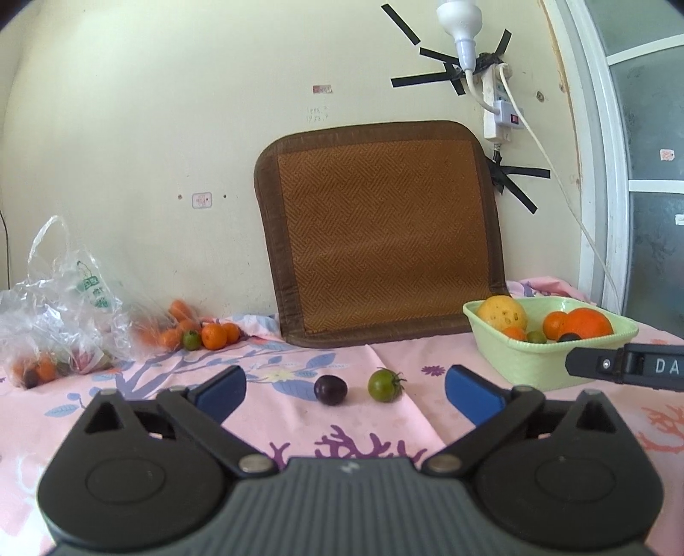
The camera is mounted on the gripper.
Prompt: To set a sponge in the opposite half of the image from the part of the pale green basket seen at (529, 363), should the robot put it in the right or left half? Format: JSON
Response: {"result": "left"}

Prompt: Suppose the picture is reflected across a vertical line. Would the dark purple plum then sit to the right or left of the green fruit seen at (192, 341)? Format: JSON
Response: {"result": "left"}

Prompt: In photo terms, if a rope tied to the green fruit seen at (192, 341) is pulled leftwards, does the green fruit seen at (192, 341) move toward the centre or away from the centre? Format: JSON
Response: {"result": "away from the centre"}

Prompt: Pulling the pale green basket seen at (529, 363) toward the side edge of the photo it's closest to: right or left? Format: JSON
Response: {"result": "right"}

